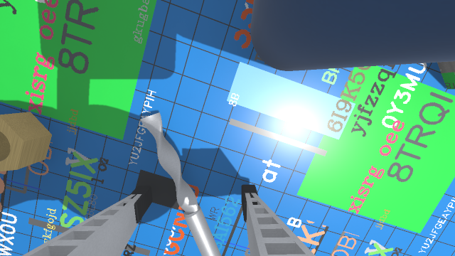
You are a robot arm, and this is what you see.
From the end effector fingertips to the drill bit seen at (183, 188) it is 0.010 m.
In the gripper's camera frame, the direction toward the nut seen at (22, 141) is up.
Centering the tool tip on pixel (401, 254) calls for a sideways translation of 0.155 m right.
